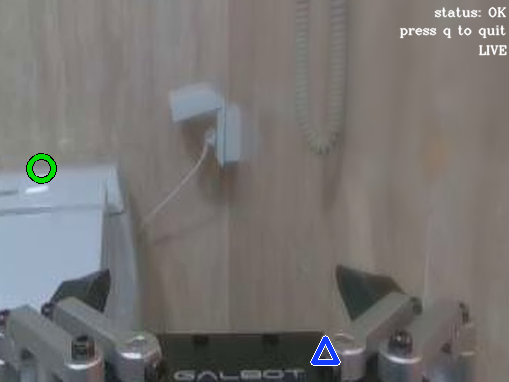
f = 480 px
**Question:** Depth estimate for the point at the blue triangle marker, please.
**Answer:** 155 mm.

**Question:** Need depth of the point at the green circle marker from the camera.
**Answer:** 1117 mm.

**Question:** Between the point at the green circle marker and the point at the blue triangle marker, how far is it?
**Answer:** 1108 mm.

